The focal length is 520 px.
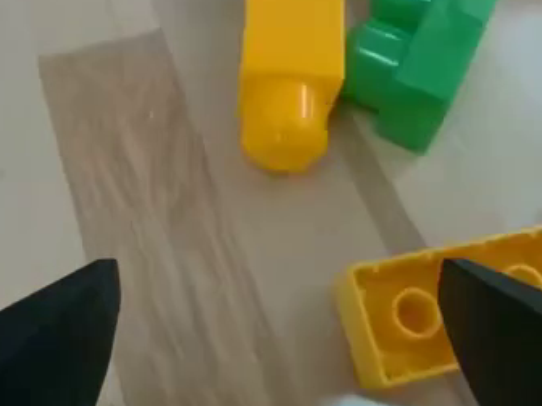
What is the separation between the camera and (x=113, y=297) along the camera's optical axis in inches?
3.96

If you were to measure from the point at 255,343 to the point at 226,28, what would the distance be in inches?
4.55

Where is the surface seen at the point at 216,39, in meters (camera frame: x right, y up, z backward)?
(-0.020, 0.061, -0.193)

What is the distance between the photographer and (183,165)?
0.566 ft

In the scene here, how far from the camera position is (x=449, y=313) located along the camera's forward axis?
107 mm

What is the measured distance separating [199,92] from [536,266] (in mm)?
120

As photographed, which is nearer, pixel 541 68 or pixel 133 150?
pixel 133 150

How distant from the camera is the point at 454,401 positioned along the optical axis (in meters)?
0.16

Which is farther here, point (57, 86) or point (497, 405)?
point (57, 86)

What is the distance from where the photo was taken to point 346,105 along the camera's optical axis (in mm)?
189

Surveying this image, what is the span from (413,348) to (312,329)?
3.1 cm

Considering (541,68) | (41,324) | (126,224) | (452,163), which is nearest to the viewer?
(41,324)

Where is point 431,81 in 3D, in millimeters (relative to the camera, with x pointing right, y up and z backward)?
(48, 37, -159)

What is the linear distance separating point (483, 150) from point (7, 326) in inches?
6.55

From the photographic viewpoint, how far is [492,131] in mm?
193

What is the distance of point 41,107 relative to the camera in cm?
17.4

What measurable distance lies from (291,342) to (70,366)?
86mm

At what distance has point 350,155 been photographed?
0.596 feet

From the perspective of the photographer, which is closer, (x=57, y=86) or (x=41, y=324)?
(x=41, y=324)

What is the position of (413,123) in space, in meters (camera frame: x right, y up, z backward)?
(0.046, 0.026, -0.172)

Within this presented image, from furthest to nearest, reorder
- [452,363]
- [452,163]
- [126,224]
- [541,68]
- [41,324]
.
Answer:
[541,68] > [452,163] > [126,224] > [452,363] > [41,324]

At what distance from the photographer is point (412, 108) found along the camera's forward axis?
0.545ft
